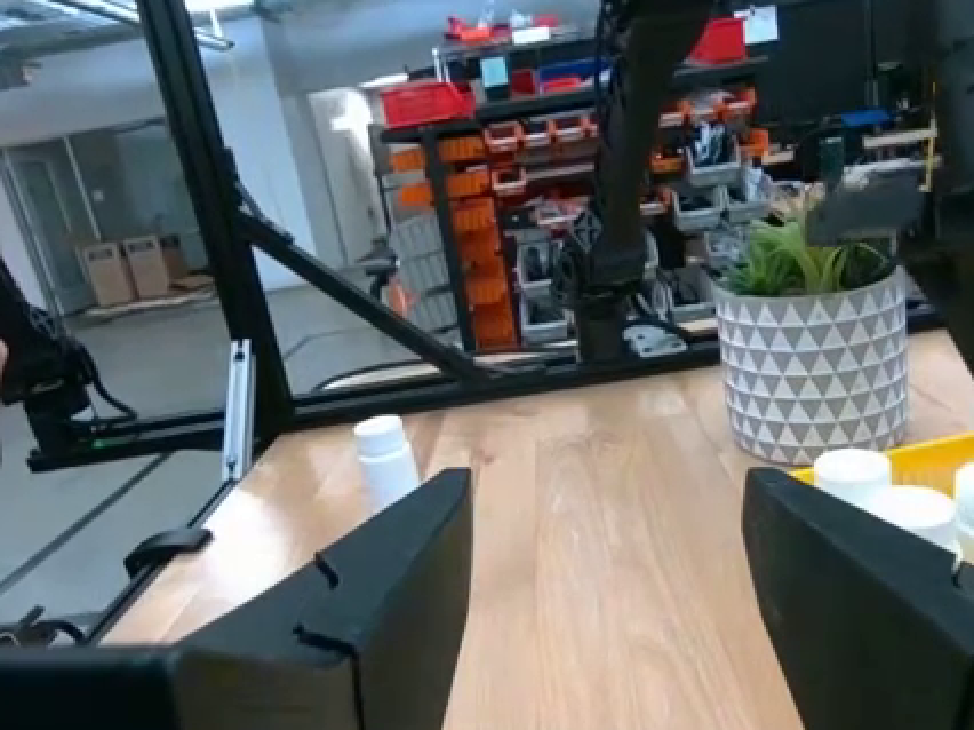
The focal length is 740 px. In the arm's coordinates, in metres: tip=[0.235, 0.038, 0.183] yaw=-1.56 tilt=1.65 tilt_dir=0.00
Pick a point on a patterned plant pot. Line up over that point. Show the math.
Patterned plant pot: at (812, 351)
Where the gripper would land: below the picture
Offset right in the picture ~ 0.156 m
Offset up in the picture ~ 0.383 m
Picture right, in the arm's axes = (cos(yaw), sin(yaw)) = (cos(-1.56), sin(-1.56)) = (0.011, -1.000)
Picture up, in the arm's axes = (-sin(yaw), cos(yaw)) = (1.000, 0.011)
Move = offset right * picture right + offset up * picture up = 0.156 * (0.011, -1.000) + 0.383 * (1.000, 0.011) = (0.385, -0.152) m
New position = tip + move = (0.235, 0.038) + (0.385, -0.152) = (0.620, -0.114) m
Length of the move = sqrt(0.385**2 + (-0.152)**2) = 0.414 m
Lined up already (within 0.02 m)? 0.414 >= 0.02, so no
